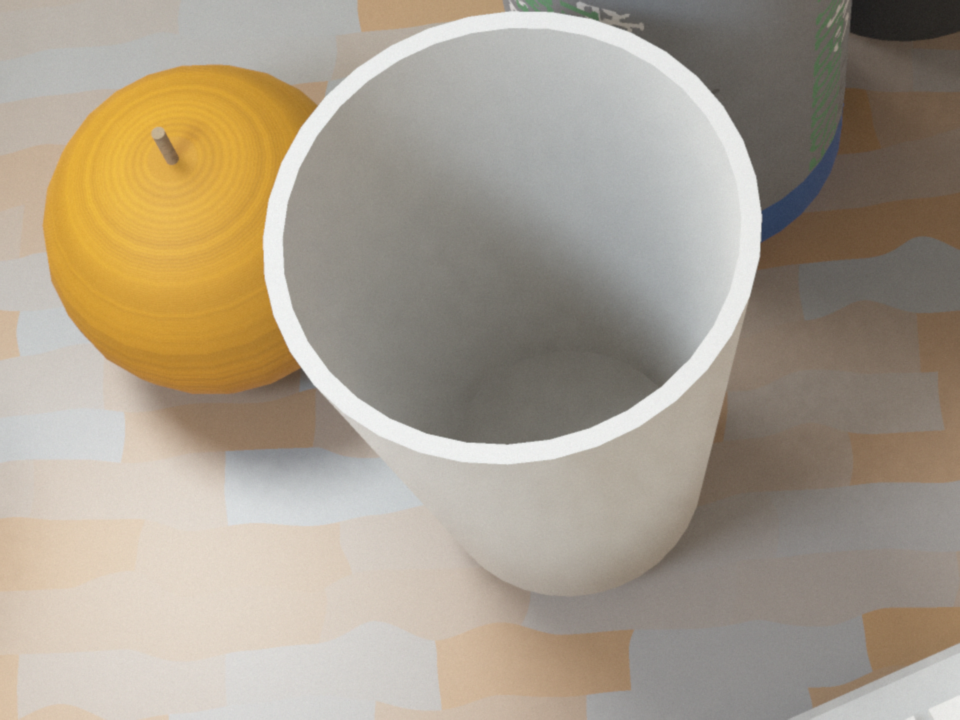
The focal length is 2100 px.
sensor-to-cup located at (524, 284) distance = 15.8 inches
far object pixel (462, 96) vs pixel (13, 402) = pixel (13, 402)
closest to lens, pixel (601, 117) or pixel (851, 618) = pixel (601, 117)
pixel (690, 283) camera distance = 14.5 inches
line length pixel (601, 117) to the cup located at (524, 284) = 2.4 inches
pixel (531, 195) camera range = 14.8 inches
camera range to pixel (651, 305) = 15.5 inches
